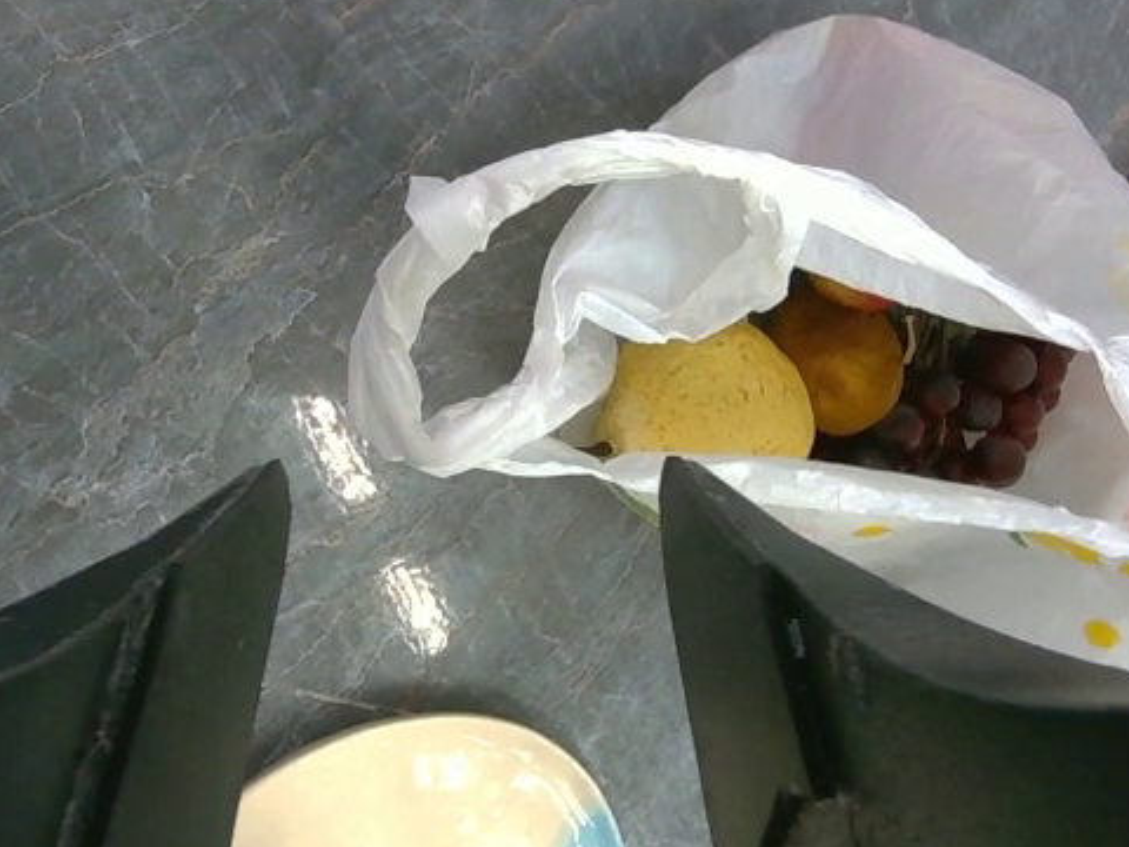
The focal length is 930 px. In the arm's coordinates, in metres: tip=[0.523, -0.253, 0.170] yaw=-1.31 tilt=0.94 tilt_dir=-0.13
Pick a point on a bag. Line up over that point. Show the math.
Bag: pixel (916, 114)
Spot straight below the gripper: (245, 408)
Error right in the image ~ 0.202 m
Error up in the image ~ 0.095 m
Image right, in the arm's axes = (cos(yaw), sin(yaw)) = (cos(-1.31), sin(-1.31)) = (0.258, -0.966)
Image up, in the arm's axes = (-sin(yaw), cos(yaw)) = (0.966, 0.258)
Move = error right * image right + error up * image up = 0.202 * (0.258, -0.966) + 0.095 * (0.966, 0.258) = (0.144, -0.171) m
Goal = tip + move = (0.523, -0.253) + (0.144, -0.171) = (0.667, -0.424) m
Distance to move = sqrt(0.144**2 + (-0.171)**2) = 0.224 m
Lined up to begin with (within 0.02 m)? 0.224 >= 0.02, so no
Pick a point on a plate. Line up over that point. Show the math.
Plate: pixel (429, 819)
Spot straight below the gripper: (245, 408)
Error right in the image ~ 0.061 m
Error up in the image ~ -0.147 m
Image right, in the arm's axes = (cos(yaw), sin(yaw)) = (cos(-1.31), sin(-1.31)) = (0.258, -0.966)
Image up, in the arm's axes = (-sin(yaw), cos(yaw)) = (0.966, 0.258)
Move = error right * image right + error up * image up = 0.061 * (0.258, -0.966) + (-0.147) * (0.966, 0.258) = (-0.126, -0.097) m
Goal = tip + move = (0.523, -0.253) + (-0.126, -0.097) = (0.397, -0.350) m
Distance to move = sqrt((-0.126)**2 + (-0.097)**2) = 0.159 m
Lined up to begin with (within 0.02 m)? 0.159 >= 0.02, so no
